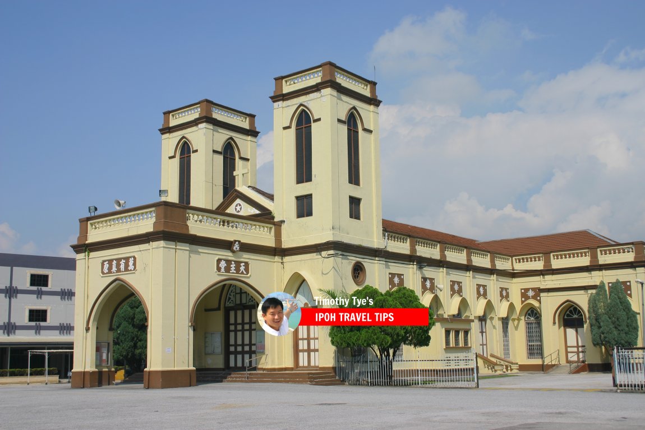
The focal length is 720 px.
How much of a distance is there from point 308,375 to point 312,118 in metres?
10.2

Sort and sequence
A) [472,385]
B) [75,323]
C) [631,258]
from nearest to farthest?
[472,385] → [75,323] → [631,258]

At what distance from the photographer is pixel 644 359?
19219mm

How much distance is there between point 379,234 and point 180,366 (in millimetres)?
10358

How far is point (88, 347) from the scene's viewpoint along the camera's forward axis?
2633 centimetres

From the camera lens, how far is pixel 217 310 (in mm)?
30375

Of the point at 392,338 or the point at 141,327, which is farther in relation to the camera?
the point at 141,327

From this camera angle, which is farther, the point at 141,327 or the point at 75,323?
the point at 141,327

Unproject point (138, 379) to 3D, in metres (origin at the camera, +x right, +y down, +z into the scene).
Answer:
(-7.59, 6.82, 29.69)

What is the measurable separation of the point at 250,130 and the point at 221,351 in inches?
441

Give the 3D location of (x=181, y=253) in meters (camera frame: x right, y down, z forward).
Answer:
(-4.85, 1.33, 24.69)

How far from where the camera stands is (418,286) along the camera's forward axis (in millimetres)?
32156

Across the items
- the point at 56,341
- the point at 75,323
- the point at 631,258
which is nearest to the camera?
the point at 75,323

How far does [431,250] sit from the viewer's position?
1336 inches

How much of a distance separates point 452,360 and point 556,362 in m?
13.2

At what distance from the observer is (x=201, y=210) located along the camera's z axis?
25.9 meters

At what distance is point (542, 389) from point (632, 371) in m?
2.85

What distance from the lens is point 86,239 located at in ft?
87.9

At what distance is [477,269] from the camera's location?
3678 cm

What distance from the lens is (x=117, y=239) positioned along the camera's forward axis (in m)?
25.5

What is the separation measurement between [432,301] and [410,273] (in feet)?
8.41

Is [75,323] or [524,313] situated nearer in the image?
[75,323]

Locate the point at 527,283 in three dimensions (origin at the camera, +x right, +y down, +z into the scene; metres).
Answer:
(11.24, 3.78, 39.38)
